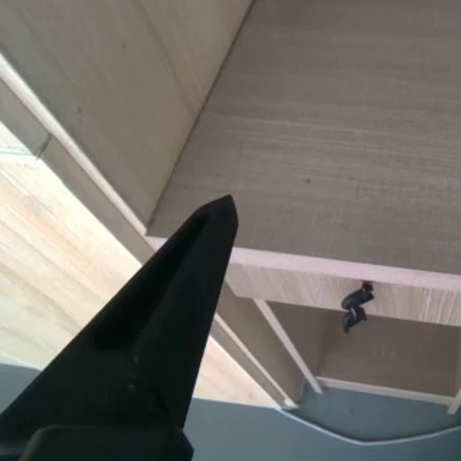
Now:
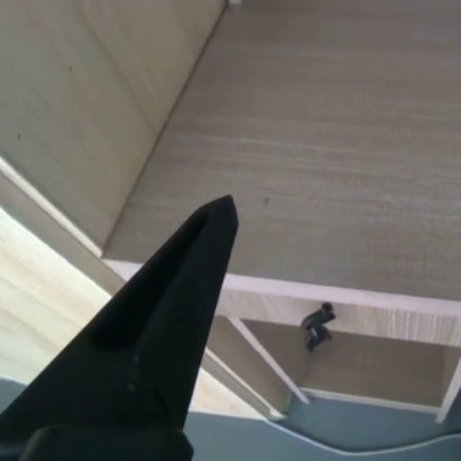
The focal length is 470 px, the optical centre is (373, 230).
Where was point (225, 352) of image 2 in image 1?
[248, 337]
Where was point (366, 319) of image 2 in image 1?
[400, 300]
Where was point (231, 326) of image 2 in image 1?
[257, 309]
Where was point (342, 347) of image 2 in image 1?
[356, 337]
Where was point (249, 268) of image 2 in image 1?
[291, 247]
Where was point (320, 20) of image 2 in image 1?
[352, 7]
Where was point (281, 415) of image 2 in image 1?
[294, 405]
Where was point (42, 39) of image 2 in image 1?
[101, 15]
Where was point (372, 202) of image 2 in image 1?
[412, 184]
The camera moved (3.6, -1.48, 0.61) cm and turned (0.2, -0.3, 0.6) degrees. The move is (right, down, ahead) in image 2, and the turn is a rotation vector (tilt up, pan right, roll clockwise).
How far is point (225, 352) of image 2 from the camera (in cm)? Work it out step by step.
Match in image 1: (248, 337)
Lens distortion: small
Without the rotation = (248, 337) rotated by (-0.2, 0.3, -0.6) degrees = (252, 340)
Disparity in x = 252 − 225 = 27 px
Pixels from centre = 252 − 373 = -121 px
Depth = (focal length × move right − pixels from centre × move ahead) ÷ disparity = (470 × 3.6 − (-121) × 0.61) ÷ 27 = (1692 − (-73.81)) ÷ 27 = 1765.81 ÷ 27 = 65.4 cm
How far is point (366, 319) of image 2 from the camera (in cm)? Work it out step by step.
Match in image 1: (400, 300)
Lens distortion: small
Without the rotation = (400, 300) rotated by (-0.2, 0.3, -0.6) degrees = (403, 301)
Disparity in x = 403 − 366 = 37 px
Pixels from centre = 403 − 373 = 30 px
Depth = (focal length × move right − pixels from centre × move ahead) ÷ disparity = (470 × 3.6 − 30 × 0.61) ÷ 37 = (1692 − 18.3) ÷ 37 = 1673.7 ÷ 37 = 45.2 cm
